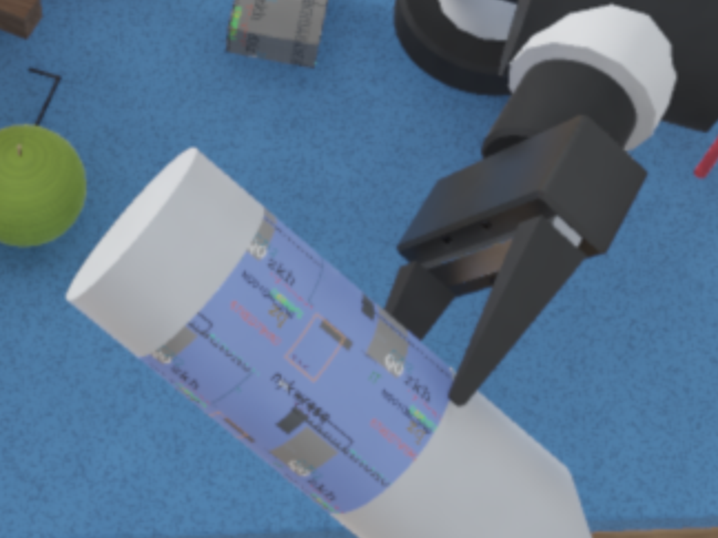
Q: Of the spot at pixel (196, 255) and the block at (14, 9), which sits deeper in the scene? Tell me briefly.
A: The block at (14, 9) is more distant.
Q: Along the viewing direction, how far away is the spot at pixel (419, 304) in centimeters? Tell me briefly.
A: 67.3 cm from the camera.
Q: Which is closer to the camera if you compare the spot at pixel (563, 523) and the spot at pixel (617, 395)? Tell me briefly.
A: The spot at pixel (563, 523) sits closer.
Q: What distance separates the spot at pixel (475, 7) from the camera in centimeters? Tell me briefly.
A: Looks like 93.5 cm.
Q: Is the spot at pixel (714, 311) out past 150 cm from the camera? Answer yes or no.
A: no
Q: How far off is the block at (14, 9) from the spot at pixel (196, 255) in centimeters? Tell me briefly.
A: They're about 48.6 cm apart.
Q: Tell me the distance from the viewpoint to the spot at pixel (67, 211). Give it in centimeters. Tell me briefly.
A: The camera is 82.1 cm from the spot at pixel (67, 211).
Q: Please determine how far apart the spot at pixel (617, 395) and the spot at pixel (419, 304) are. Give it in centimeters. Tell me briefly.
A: Just about 25.3 cm.
